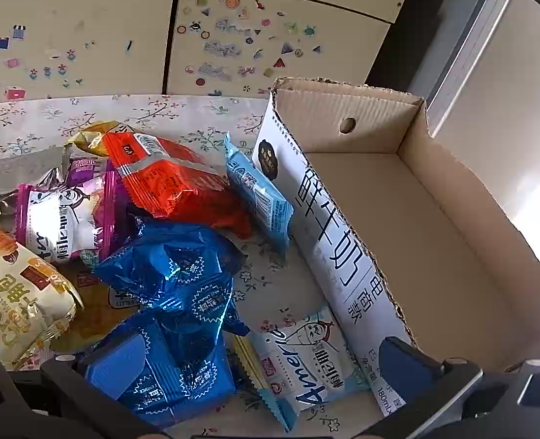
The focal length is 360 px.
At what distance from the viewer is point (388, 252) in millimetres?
309

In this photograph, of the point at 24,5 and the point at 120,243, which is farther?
the point at 24,5

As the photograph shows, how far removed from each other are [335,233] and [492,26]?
334 millimetres

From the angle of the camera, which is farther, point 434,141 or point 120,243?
point 434,141

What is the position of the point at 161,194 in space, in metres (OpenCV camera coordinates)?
(-0.068, -0.017, 0.222)

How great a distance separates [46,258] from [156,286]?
0.08 m

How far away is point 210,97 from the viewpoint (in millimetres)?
438

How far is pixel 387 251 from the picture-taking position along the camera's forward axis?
310mm

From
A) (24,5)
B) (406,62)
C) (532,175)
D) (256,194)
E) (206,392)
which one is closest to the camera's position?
(206,392)

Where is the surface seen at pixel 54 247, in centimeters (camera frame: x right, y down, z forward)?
(-13.3, 1.5, 19.8)

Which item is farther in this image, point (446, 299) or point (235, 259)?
point (446, 299)

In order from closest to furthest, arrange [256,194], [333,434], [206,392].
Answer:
[206,392] < [333,434] < [256,194]

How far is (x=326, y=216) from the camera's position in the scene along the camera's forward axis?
244mm

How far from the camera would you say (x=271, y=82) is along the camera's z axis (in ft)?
1.47

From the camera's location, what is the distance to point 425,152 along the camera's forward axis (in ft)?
1.26

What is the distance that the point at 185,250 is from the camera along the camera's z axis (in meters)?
0.20

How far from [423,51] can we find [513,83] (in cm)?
14.1

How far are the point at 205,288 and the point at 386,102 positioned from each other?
29.3 cm

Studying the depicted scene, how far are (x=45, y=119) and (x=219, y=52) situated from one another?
0.705 feet

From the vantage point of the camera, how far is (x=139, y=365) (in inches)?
4.42

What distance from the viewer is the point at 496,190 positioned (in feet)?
1.84

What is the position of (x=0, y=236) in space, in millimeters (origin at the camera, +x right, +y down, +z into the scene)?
(-167, 7, 183)

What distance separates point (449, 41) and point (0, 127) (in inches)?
22.44
